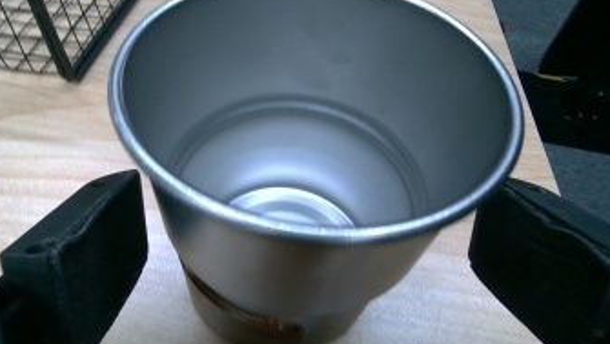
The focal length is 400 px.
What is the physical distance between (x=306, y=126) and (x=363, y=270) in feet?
0.232

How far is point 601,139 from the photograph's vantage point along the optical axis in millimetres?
1137

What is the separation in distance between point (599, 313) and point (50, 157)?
0.600ft

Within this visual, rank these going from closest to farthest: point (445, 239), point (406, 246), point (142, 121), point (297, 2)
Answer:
1. point (406, 246)
2. point (142, 121)
3. point (297, 2)
4. point (445, 239)

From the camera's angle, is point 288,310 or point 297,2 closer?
point 288,310

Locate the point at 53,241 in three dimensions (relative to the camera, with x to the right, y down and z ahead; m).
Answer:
(-0.040, 0.011, 0.059)

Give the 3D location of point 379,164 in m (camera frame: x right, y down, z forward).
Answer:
(0.023, -0.002, 0.125)

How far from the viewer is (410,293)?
0.143m

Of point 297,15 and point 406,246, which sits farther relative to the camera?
point 297,15

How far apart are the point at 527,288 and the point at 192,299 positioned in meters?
0.095

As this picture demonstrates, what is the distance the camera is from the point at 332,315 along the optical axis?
0.092m

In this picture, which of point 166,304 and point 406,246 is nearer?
point 406,246

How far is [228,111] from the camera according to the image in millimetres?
118

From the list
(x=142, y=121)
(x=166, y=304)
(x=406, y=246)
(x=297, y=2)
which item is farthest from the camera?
(x=166, y=304)

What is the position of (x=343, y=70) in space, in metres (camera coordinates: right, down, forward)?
(0.011, -0.030, 0.117)

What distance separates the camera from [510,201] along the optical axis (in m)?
0.081

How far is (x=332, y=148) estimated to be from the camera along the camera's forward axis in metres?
0.131

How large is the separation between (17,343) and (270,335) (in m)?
0.062

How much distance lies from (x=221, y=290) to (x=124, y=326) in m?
0.062

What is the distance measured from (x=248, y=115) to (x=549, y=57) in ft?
4.266

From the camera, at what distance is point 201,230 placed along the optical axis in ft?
0.203

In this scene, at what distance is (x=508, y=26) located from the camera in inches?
59.67

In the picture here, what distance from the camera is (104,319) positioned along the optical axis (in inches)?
2.79
